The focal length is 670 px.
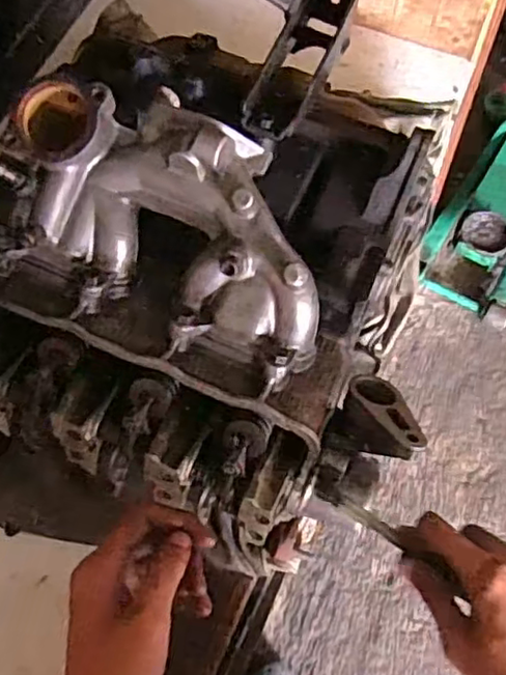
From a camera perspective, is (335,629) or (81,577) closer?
(81,577)

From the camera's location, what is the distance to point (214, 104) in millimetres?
639

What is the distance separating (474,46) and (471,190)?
641 millimetres

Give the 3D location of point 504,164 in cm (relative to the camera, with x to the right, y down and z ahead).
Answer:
(57.6, -39.7, 150.9)

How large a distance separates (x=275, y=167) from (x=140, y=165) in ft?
0.54

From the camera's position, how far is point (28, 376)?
48.4 cm

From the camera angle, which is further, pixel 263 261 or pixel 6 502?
pixel 6 502

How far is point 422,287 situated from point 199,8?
77.7cm

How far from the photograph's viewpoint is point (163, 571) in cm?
37.3

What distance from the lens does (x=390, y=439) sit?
0.46 meters

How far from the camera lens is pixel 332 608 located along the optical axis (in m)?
1.30

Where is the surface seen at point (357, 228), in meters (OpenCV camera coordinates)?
(0.090, -0.094, 0.577)

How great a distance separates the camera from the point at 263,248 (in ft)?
1.49

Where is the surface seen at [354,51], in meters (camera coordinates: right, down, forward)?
(0.146, -0.413, 0.954)

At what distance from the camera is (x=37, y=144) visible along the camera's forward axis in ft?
1.57

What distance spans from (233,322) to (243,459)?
0.09 metres

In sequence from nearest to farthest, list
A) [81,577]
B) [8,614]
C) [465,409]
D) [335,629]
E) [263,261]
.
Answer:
[81,577], [263,261], [8,614], [335,629], [465,409]

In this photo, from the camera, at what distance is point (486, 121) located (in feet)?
5.45

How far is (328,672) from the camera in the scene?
1249 mm

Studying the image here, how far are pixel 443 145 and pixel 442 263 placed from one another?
0.66m

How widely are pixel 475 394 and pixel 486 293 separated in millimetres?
220

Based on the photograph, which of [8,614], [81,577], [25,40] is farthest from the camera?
[25,40]

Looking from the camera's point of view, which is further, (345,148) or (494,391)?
(494,391)
